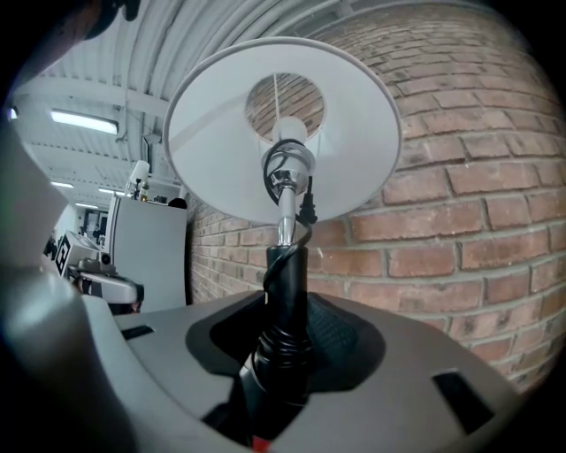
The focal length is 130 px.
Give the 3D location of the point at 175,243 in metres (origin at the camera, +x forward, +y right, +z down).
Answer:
(0.772, -0.761, 0.111)

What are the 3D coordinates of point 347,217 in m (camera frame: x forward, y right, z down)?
(0.234, 0.114, -0.019)

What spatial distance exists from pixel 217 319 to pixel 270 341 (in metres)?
0.063

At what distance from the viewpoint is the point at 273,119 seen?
0.421 meters

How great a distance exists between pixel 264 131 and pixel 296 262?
53.1 centimetres

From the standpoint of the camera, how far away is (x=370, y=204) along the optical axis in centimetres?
20.8

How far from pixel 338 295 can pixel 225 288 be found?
0.466m

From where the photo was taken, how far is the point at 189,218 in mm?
1066

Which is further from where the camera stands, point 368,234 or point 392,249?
point 368,234

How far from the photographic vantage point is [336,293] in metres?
0.229

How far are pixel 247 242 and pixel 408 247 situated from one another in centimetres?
41.0

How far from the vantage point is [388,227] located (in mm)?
186

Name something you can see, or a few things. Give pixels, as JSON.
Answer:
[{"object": "shade", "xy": [345, 159]}]

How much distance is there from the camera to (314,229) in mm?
276

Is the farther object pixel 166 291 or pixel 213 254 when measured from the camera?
pixel 166 291

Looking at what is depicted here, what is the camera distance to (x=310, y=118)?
1.018 ft

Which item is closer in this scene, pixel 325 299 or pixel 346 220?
pixel 325 299

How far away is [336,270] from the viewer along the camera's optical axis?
236 mm
